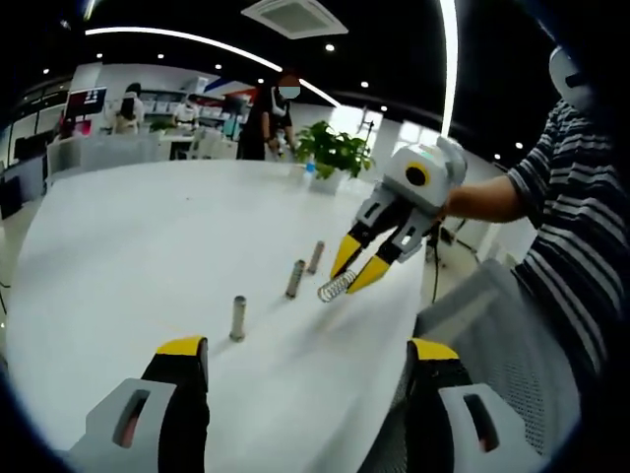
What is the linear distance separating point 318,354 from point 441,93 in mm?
4433

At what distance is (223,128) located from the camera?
3390 mm

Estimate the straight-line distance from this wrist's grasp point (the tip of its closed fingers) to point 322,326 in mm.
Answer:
139

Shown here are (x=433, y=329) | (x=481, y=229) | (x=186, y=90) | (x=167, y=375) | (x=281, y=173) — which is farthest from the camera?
(x=481, y=229)

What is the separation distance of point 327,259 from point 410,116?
5013 millimetres

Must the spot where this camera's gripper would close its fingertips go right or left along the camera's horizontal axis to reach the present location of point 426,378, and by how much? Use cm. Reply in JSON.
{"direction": "right", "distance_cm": 4.4}

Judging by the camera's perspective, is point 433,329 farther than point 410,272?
No

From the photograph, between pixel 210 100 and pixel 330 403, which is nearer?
pixel 330 403

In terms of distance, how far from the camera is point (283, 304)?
26.3 cm

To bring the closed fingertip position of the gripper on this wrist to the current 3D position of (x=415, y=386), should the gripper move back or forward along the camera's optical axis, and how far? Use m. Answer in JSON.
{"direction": "back", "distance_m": 0.053}

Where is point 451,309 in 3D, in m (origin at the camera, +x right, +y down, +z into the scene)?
(0.229, 0.108, 0.276)

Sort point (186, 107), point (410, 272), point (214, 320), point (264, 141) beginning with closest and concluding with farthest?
point (214, 320) → point (410, 272) → point (264, 141) → point (186, 107)

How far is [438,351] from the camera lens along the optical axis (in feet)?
0.264

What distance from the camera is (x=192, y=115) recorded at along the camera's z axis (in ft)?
8.674

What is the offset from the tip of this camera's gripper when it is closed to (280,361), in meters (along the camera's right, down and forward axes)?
(-0.036, 0.060, 0.072)

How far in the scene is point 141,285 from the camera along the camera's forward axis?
0.200m

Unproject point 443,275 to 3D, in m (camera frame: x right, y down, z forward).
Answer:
(1.771, 0.421, 2.399)

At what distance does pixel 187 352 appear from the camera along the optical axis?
3.13 inches

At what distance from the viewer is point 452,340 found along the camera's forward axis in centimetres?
24.8

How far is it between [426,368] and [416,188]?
183mm

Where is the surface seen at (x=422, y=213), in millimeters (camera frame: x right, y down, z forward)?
(130, -36, 219)

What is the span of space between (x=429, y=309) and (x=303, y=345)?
0.240m

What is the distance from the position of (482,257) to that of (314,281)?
15.015 ft

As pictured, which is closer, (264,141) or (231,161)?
(231,161)

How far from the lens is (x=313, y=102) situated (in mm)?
4678

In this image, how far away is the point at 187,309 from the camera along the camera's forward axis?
0.203 m

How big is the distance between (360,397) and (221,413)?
134 mm
